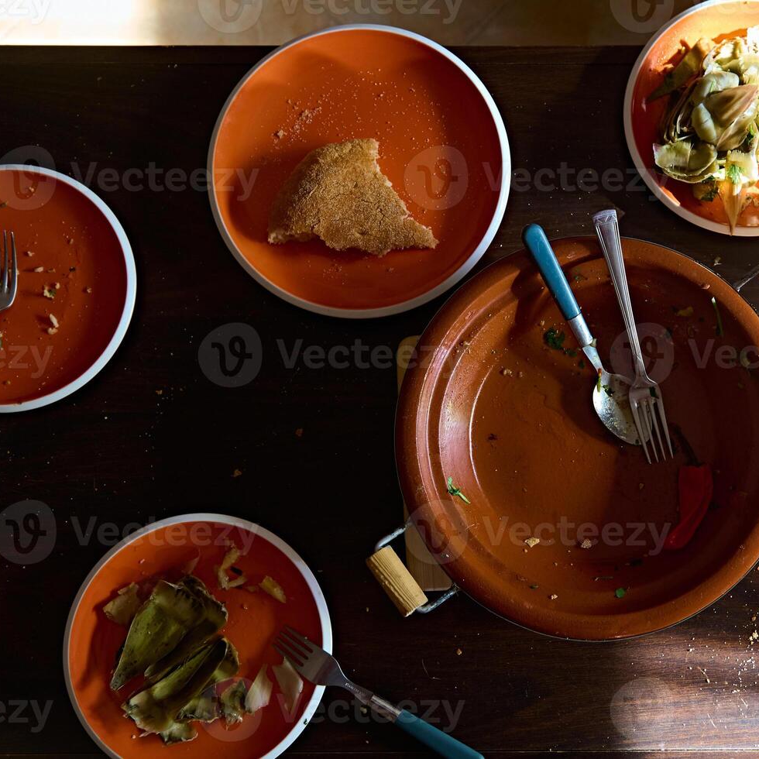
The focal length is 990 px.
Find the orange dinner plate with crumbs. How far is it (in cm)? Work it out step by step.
Position in the image: (412, 155)
Edges: (211, 166), (510, 159)
Size in the image = √((510 - 211)² + (166 - 159)²) = 299 px
Actual size ≈ 24.3 cm
Distance from the camera = focal length · actual size / size in the image = 990 · 24.3 / 299 = 80.5 cm
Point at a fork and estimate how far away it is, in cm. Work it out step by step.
Position in the image: (642, 384)
Edges: (603, 211), (658, 461)
Size in the image = √((658 - 603)² + (461 - 211)²) = 256 px
Actual size ≈ 19.6 cm
Distance from the camera = focal length · actual size / size in the image = 990 · 19.6 / 256 = 75.8 cm
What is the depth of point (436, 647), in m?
0.79
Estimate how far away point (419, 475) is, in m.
0.71
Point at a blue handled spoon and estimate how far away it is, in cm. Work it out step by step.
Position in the image: (573, 315)
Edges: (528, 224), (633, 443)
Size in the image = √((633 - 528)² + (443 - 224)²) = 243 px
Actual size ≈ 18.6 cm
Distance from the camera = focal length · actual size / size in the image = 990 · 18.6 / 243 = 75.8 cm
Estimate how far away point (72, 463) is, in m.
0.80
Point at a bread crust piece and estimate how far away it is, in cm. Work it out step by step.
Position in the image: (345, 203)
Edges: (282, 186), (434, 236)
Size in the image = √((434 - 282)² + (236 - 186)²) = 160 px
Actual size ≈ 12.8 cm
Distance from the camera = focal length · actual size / size in the image = 990 · 12.8 / 160 = 79.2 cm
